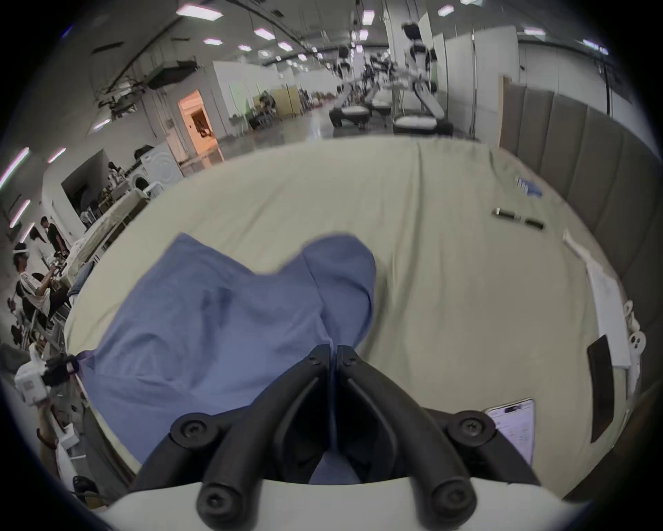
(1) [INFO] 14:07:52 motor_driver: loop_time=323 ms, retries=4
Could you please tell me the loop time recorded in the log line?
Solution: 323 ms
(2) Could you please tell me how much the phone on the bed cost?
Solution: I can't tell the phone's price from the photo.
(3) Okay, the spot at (411,386) versus the spot at (297,242): which one's closer to the camera?
Solution: The spot at (411,386)
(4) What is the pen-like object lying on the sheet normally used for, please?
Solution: Writing or marking.
(5) Checking: how far is the spot at (466,133) from my camera right now?
Solution: ~2.206 m
(6) Let me know whether the spot at (433,369) is farther from the camera than 0.38 m. Write 1 for yes and 0 for no.
Solution: 0
(7) The point at (223,322) vs the spot at (398,229): is the first one farther from the camera? Write 1 for yes and 0 for no.
Solution: 0
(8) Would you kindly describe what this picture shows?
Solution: A black two-fingered gripper holds a piece of blue fabric over a bed with a pale fitted sheet, in a large room with robots and people in the background.
